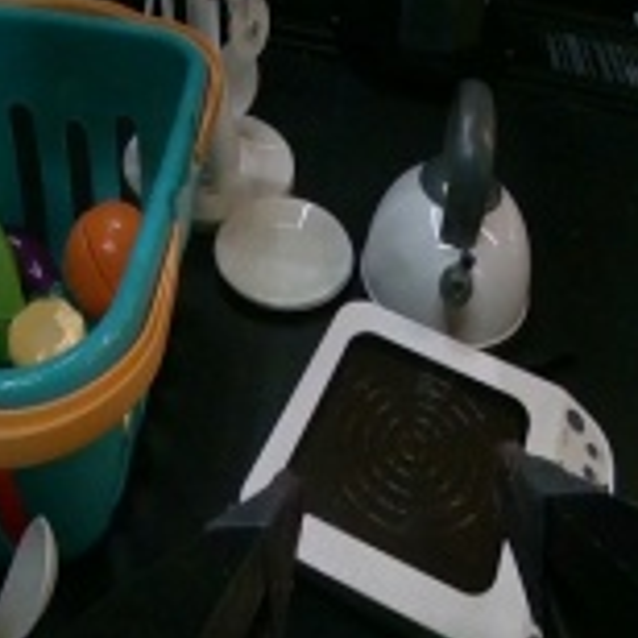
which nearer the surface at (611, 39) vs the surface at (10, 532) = surface at (10, 532)
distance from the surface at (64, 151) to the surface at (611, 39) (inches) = 24
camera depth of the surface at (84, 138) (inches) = 17
